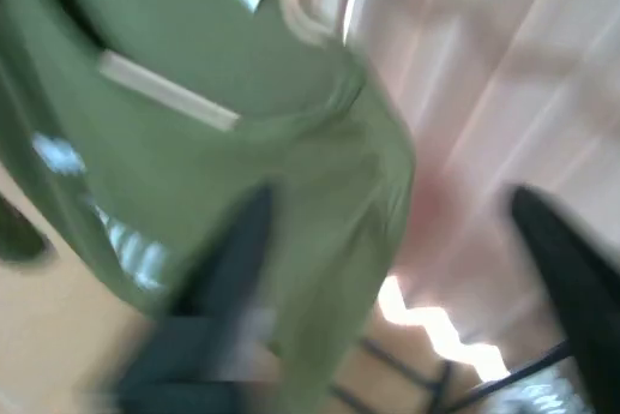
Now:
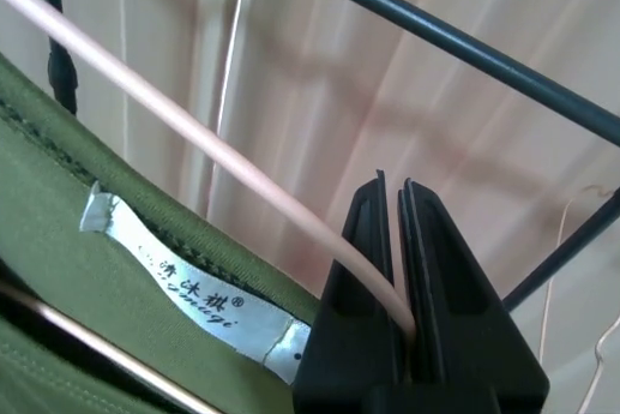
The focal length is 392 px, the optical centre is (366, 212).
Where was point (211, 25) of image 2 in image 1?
out of view
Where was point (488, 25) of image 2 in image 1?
out of view
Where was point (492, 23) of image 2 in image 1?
out of view
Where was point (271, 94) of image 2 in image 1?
[396, 40]
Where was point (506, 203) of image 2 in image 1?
out of view
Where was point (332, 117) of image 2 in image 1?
[463, 65]
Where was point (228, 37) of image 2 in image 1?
out of view
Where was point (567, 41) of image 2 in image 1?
out of view
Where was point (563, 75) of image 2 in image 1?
out of view
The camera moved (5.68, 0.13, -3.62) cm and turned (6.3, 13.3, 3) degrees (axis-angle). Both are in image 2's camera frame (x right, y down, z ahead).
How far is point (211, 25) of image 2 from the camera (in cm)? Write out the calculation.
Same point in image 1: out of view, so can't triangulate
Depth ≈ 66.9 cm
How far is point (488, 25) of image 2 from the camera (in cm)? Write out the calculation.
Same point in image 1: out of view, so can't triangulate
Depth ≈ 56.9 cm
